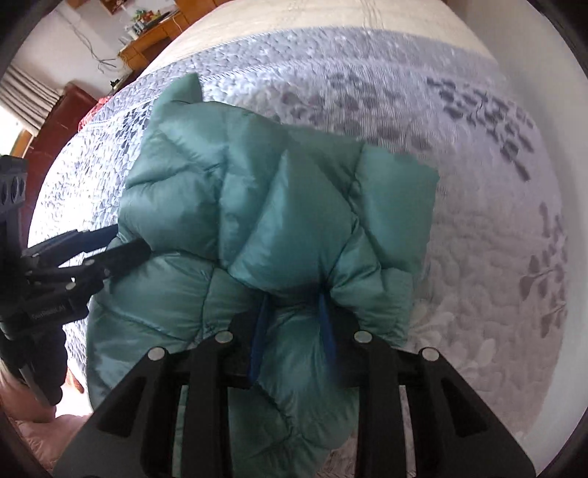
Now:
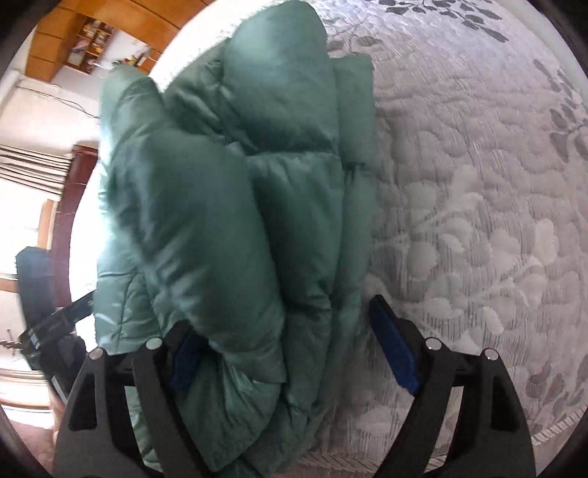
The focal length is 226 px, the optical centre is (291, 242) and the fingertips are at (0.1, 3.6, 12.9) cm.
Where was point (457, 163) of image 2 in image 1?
[448, 290]
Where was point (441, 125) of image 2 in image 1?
[449, 258]
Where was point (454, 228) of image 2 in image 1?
[429, 336]
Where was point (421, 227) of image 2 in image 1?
[408, 331]
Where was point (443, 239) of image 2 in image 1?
[419, 342]
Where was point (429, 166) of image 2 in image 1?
[429, 288]
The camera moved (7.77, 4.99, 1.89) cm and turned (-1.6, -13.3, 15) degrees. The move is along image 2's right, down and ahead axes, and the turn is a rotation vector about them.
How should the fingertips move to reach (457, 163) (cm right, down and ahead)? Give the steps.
Match in image 1: (448, 290)
Lens distortion: too large to triangulate
Estimated depth ≈ 11.4 cm
Right of the camera ≈ 11.1 cm
Down from the camera ≈ -5.3 cm
Offset = (right, down, depth) − fingertips = (11.1, -5.3, 11.4) − (0.1, 3.6, 12.9) = (11.0, -8.9, -1.5) cm
Between the fingers? no
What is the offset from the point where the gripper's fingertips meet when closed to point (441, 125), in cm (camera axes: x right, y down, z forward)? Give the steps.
Match in image 1: (449, 258)
Lens distortion: noticeable, but triangulation still works here
Corrected for the turn = (449, 258) rotated by (1.6, 13.3, -15) degrees = (541, 196)
Disparity in x = 541 − 441 = 100 px
Pixels from centre = 541 − 291 = 250 px
Depth = (focal length × move right − pixels from centre × move ahead) ÷ disparity = (226 × 7.77 − 250 × 1.89) ÷ 100 = (1756.02 − 472.5) ÷ 100 = 1283.52 ÷ 100 = 12.8 cm
Right of the camera ≈ 11.6 cm
Down from the camera ≈ -8.9 cm
Offset = (right, down, depth) − fingertips = (11.6, -8.9, 12.8) − (0.1, 3.6, 12.9) = (11.5, -12.5, -0.1) cm
Between the fingers? no
